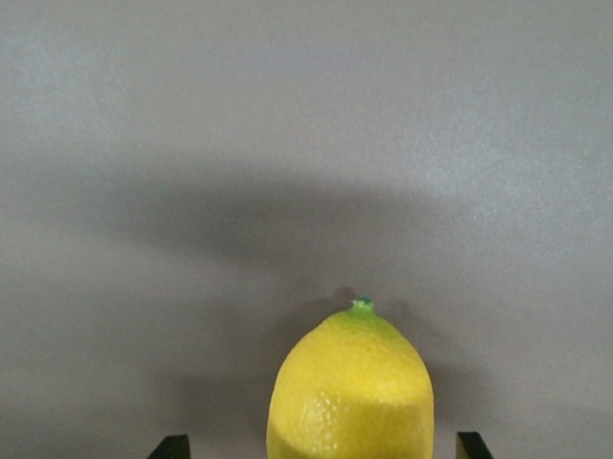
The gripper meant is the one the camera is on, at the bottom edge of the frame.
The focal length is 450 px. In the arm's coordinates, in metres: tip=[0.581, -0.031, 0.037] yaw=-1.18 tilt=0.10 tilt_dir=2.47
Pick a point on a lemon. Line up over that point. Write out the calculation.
Lemon: at (353, 421)
Going straight down, the gripper lands at: (324, 439)
Gap right in the picture ≈ 0.013 m
Gap up in the picture ≈ 0.021 m
Picture right, in the arm's axes = (cos(yaw), sin(yaw)) = (cos(-1.18), sin(-1.18)) = (0.381, -0.925)
Picture up, in the arm's axes = (-sin(yaw), cos(yaw)) = (0.925, 0.381)
Move = gap right × picture right + gap up × picture up = 0.013 × (0.381, -0.925) + 0.021 × (0.925, 0.381) = (0.024, -0.004) m
Goal = tip + move = (0.581, -0.031) + (0.024, -0.004) = (0.605, -0.035) m
Length of the move = √(0.024² + (-0.004)²) = 0.024 m
Already lined up (within 0.02 m)? 0.024 ≥ 0.02, so no
